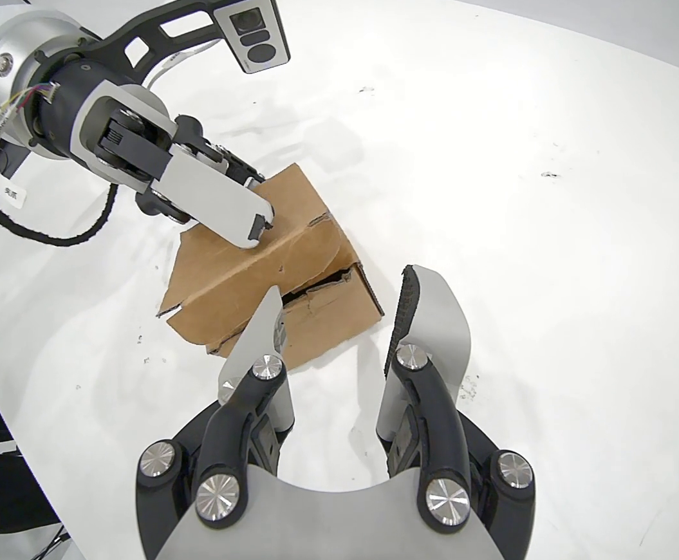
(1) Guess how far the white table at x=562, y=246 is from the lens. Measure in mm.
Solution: About 203 mm.
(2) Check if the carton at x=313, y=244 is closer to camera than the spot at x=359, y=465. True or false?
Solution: True.
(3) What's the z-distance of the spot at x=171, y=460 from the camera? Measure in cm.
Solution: Depth: 6.9 cm.
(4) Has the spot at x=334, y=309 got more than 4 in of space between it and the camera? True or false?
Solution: True.
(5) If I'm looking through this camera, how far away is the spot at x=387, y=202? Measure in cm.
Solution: I'd estimate 24.5 cm.
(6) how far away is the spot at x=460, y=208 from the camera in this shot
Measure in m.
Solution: 0.229 m, roughly.
